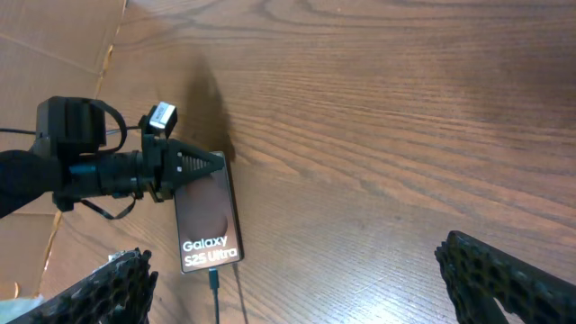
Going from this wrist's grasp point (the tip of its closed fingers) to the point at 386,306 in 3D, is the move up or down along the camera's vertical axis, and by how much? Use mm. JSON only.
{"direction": "down", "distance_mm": 107}

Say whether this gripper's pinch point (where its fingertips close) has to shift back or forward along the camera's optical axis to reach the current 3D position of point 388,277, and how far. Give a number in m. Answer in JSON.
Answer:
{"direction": "forward", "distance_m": 0.192}

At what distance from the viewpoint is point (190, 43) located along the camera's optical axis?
0.56m

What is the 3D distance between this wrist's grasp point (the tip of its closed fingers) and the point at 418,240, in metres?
0.23

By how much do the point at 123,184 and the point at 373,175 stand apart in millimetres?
301

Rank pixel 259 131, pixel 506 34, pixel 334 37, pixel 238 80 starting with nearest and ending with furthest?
pixel 506 34 → pixel 334 37 → pixel 259 131 → pixel 238 80

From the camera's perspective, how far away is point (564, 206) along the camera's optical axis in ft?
0.75

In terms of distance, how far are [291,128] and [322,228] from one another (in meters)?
0.14

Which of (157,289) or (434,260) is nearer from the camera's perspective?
(434,260)

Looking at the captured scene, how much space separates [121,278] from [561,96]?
33.1cm

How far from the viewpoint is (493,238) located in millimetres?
247

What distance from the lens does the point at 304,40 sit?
0.41 metres

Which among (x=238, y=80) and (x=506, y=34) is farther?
(x=238, y=80)

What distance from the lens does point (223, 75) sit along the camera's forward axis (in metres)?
0.49

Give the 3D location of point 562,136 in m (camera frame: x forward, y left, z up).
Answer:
(0.236, -0.226, 0.020)

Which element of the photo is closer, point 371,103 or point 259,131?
point 371,103

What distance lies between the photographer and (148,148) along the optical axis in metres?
0.36

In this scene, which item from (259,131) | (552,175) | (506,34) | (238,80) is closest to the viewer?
(552,175)

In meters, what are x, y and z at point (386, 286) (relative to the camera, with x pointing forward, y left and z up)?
(0.286, -0.100, -0.124)

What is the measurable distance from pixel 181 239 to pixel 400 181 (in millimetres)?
293

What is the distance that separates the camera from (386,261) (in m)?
0.29

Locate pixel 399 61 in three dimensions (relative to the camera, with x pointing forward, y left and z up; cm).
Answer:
(32.4, -12.7, 11.0)

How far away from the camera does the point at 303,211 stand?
13.90 inches

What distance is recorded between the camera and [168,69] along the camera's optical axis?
0.58m

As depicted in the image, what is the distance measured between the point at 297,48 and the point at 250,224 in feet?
0.83

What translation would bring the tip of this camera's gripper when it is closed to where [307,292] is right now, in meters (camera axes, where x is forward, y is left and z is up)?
(0.236, -0.025, -0.114)

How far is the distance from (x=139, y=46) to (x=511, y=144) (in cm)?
72.7
